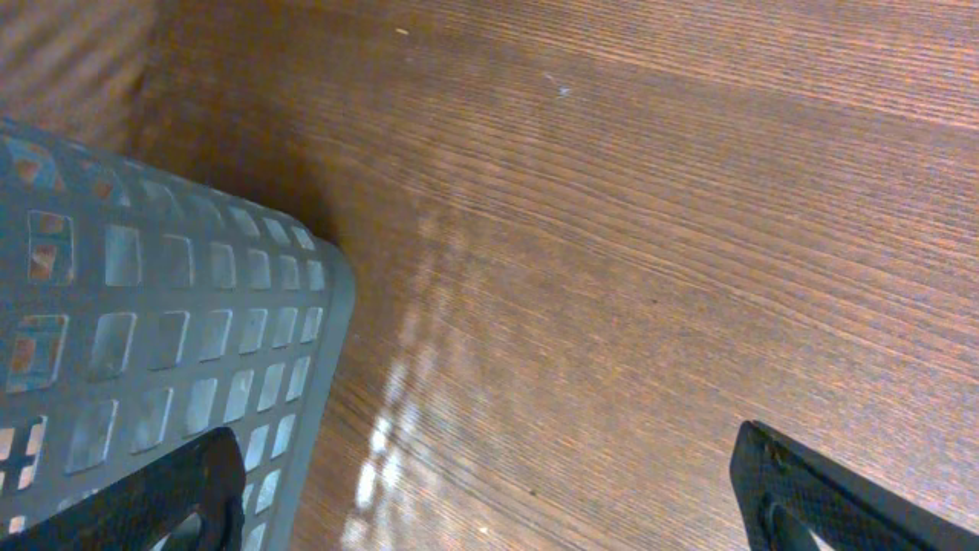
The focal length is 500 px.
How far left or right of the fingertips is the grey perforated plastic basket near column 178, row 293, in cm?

12.8 centimeters to the left

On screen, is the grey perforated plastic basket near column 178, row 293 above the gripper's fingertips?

yes

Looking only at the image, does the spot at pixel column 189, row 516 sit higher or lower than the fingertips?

lower

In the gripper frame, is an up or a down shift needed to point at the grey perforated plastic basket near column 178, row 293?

down

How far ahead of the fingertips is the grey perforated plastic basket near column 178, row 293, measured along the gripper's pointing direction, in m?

around 0.107 meters

